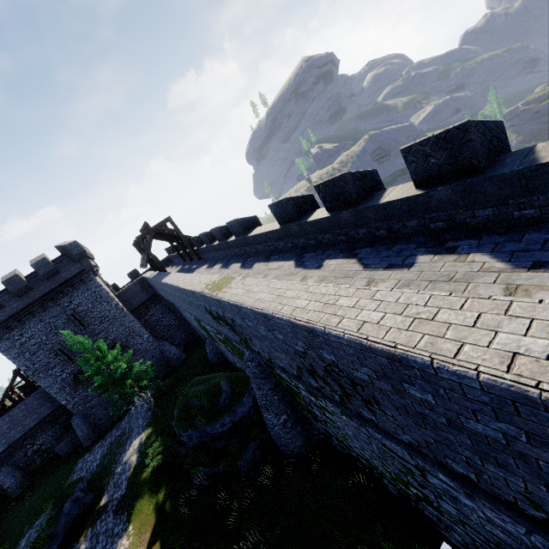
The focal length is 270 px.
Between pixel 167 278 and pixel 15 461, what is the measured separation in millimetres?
29364

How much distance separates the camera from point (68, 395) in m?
27.4

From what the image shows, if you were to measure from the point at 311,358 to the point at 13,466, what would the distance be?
39788 mm

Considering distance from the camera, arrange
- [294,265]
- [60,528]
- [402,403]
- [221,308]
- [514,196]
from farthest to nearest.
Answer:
[60,528] → [294,265] → [221,308] → [514,196] → [402,403]

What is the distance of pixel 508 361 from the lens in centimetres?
213

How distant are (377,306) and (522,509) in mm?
2647

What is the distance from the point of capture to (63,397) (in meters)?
27.2

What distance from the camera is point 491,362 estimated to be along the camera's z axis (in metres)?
2.20

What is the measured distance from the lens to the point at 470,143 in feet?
16.1

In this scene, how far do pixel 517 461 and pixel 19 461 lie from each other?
139 ft

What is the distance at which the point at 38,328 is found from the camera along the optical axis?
26109 mm

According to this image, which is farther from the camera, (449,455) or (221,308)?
(221,308)

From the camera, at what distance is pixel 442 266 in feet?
17.0

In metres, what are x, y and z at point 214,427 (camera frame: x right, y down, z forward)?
(-3.37, 8.66, 15.53)

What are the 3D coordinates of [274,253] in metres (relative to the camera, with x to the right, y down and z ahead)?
(-0.02, -0.95, 12.41)

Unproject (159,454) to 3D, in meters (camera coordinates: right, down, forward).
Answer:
(-7.82, 12.18, 18.61)

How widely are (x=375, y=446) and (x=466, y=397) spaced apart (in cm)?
669

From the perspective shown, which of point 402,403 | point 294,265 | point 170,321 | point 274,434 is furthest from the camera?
point 170,321

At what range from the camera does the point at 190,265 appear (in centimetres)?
2469

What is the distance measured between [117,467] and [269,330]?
24.1 m

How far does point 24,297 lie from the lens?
2522 cm

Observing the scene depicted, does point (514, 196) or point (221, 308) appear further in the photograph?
point (221, 308)

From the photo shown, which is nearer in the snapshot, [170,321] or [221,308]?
[221,308]
